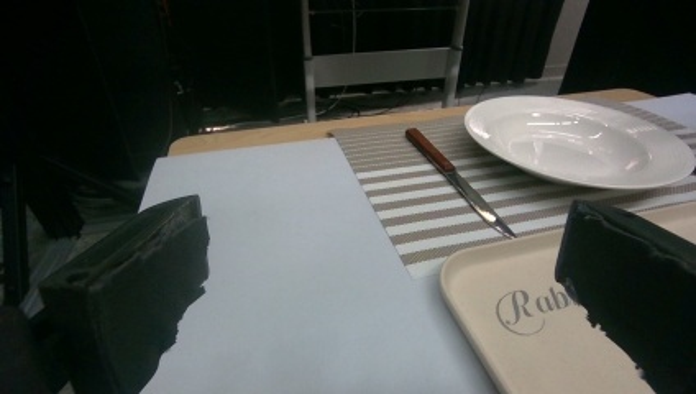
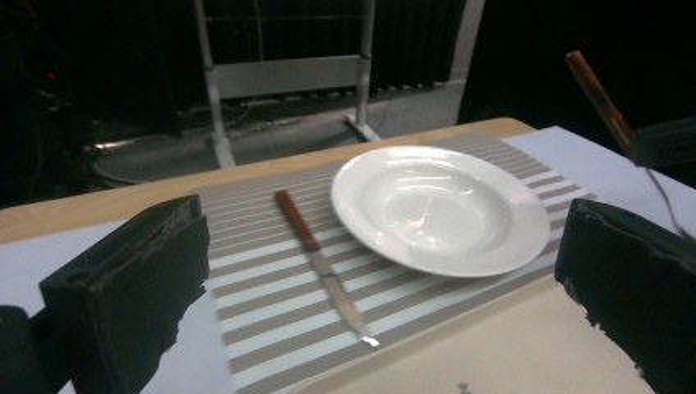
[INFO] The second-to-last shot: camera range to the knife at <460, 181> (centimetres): 35.3
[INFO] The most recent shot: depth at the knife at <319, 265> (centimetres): 31.4
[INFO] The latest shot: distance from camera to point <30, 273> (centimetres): 29.7
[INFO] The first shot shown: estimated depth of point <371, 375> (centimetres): 19.9
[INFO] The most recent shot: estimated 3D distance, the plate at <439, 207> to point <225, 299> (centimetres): 23.5
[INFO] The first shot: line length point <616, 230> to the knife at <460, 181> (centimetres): 29.0
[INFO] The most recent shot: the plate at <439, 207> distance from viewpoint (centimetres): 38.9
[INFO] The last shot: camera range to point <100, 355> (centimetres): 5.5
